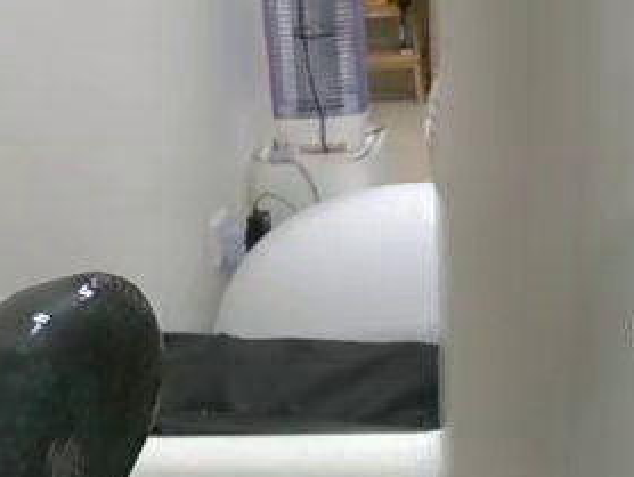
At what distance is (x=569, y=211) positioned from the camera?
0.118 m

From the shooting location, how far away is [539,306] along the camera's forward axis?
122mm

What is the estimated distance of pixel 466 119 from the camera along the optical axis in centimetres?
12.2

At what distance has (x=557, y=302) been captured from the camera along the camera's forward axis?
0.396 feet

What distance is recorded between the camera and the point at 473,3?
117 mm

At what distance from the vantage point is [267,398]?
521 millimetres

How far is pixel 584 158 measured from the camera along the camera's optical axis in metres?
0.117

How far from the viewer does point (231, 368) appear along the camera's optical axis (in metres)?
0.560

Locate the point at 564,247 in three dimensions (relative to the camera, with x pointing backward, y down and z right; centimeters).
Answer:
(-11.9, 0.1, 3.2)

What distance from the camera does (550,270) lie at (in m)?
0.120

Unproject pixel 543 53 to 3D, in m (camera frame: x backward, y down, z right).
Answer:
(-0.114, -0.023, 0.028)
